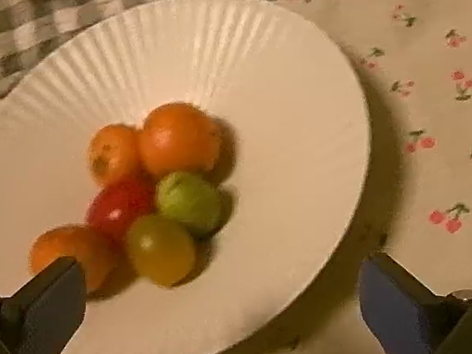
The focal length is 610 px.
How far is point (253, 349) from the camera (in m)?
0.253
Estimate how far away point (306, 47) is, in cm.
30.1
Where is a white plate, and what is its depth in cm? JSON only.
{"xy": [252, 62], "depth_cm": 32.1}
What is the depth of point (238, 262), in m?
0.264
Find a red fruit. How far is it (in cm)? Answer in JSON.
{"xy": [130, 199], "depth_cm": 28.5}
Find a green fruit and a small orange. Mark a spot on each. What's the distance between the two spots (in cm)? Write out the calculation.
Green fruit: at (189, 199), depth ≈ 27.3 cm
Small orange: at (175, 140), depth ≈ 29.2 cm
Gap in the image plane ≈ 2.7 cm
Depth gap = 29.2 - 27.3 = 1.9 cm
Total distance = sqrt(gap in the image plane^2 + depth gap^2) = sqrt(2.7^2 + 1.9^2) = 3.3 cm
